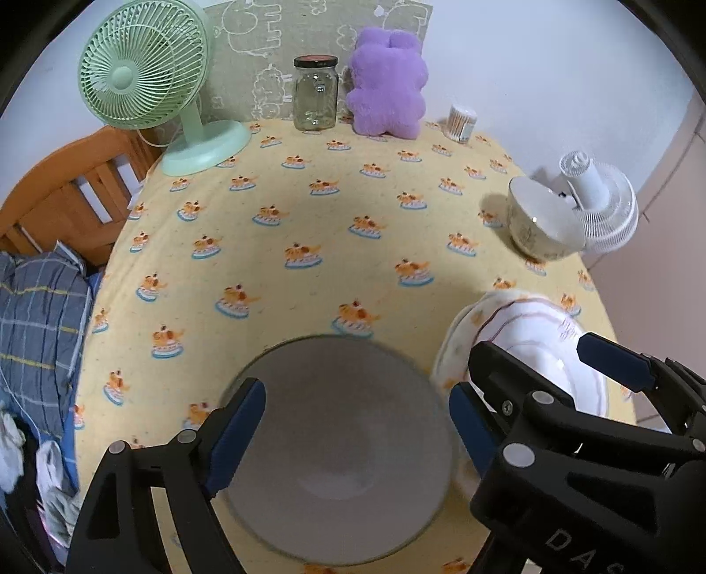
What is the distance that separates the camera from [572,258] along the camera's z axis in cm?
32.5

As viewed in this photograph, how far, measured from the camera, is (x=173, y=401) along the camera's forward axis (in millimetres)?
191

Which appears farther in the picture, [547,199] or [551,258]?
[547,199]

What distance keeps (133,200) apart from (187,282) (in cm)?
39.9

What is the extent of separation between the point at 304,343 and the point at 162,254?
0.819ft

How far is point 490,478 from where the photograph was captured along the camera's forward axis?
46 mm

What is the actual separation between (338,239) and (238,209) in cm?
13.7

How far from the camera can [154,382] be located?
0.641 ft

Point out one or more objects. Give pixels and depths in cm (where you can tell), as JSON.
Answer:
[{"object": "yellow tablecloth", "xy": [309, 212], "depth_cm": 30.3}, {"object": "grey bowl", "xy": [340, 446]}]

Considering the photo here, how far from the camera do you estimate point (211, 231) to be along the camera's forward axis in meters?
0.280

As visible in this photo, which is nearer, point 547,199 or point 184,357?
point 184,357

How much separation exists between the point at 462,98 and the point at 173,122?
621 millimetres

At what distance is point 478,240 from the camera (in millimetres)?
308

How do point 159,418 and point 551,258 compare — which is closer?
point 159,418

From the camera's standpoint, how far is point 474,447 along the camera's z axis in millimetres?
76

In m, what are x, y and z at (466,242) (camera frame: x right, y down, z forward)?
(0.135, -0.080, 0.304)

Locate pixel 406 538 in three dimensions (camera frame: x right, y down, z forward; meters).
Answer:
(0.026, 0.118, 0.100)

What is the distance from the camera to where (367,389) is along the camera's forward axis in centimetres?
13.9
